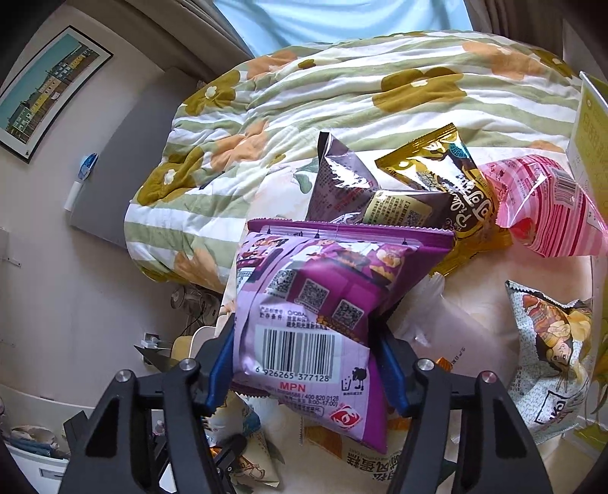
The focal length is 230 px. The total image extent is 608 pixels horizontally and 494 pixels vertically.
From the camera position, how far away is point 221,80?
79.6cm

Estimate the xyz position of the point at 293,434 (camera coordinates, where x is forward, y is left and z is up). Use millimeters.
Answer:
(178, 10, -168)

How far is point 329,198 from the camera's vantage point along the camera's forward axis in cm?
14.9

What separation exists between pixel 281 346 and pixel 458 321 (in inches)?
4.63

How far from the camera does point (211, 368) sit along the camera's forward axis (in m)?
0.072

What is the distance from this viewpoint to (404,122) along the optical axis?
42.1 centimetres

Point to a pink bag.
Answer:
[550, 212]

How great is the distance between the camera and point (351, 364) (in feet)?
0.266

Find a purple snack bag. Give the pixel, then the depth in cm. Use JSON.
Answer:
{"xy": [334, 281], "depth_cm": 8.7}

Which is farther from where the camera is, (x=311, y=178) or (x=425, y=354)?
(x=311, y=178)

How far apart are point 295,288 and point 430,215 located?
96 millimetres

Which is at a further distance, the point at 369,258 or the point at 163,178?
the point at 163,178

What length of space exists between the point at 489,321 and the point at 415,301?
69 millimetres

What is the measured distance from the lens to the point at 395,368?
7.5cm

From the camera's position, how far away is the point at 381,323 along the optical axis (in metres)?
0.100

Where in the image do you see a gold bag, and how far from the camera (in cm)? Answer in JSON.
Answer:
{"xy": [448, 182], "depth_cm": 14.0}

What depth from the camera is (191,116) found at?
2.596ft

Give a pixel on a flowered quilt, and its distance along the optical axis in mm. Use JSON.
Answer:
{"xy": [342, 95], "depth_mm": 573}

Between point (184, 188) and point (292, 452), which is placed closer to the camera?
point (292, 452)

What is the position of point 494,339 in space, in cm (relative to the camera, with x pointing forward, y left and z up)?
(11.1, -12.9, -5.3)

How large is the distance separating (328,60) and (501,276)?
0.889 meters
